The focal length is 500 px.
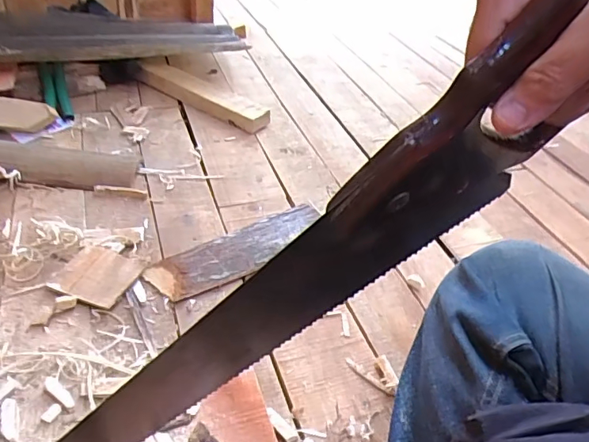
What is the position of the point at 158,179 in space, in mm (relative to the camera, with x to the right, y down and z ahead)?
(-211, -64, 776)

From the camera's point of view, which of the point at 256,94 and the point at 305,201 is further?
the point at 256,94

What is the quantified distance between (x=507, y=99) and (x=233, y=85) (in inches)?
38.00

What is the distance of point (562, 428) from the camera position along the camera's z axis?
0.961 ft

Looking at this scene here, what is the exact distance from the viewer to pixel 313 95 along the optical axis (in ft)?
3.58

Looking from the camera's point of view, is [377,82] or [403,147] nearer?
[403,147]

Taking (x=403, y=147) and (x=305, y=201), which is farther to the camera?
(x=305, y=201)

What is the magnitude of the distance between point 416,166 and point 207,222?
20.41 inches

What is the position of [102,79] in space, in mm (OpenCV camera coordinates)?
(-395, -291, 1029)

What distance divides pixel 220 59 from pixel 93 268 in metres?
0.69

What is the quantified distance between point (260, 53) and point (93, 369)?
3.159 ft

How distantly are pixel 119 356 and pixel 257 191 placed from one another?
0.34 meters

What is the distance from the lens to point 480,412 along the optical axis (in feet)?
1.04

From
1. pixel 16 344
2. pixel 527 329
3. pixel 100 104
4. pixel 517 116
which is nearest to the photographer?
pixel 517 116

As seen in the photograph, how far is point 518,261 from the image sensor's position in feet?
1.32

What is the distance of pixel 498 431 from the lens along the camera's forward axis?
0.998 feet

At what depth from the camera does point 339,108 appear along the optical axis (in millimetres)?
1043

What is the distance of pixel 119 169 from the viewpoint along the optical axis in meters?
0.76

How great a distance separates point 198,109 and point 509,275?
2.433 feet

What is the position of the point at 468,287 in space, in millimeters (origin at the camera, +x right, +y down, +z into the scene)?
(141, 54, 405)

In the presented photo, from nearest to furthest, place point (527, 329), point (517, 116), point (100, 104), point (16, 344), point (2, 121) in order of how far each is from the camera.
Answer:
point (517, 116), point (527, 329), point (16, 344), point (2, 121), point (100, 104)

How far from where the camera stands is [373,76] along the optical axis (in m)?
1.18

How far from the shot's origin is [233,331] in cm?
26.9
